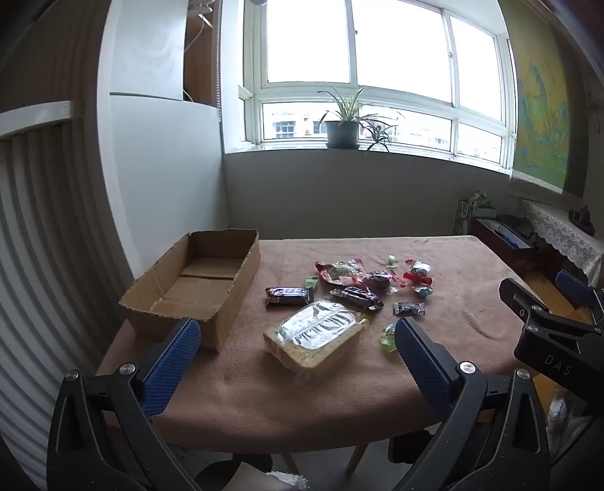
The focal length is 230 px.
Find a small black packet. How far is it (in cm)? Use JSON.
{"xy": [279, 295], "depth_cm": 35.3}
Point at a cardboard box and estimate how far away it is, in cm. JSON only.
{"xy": [202, 278], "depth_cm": 41.9}
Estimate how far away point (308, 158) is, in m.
0.890
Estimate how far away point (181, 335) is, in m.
0.086
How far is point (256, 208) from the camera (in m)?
0.986
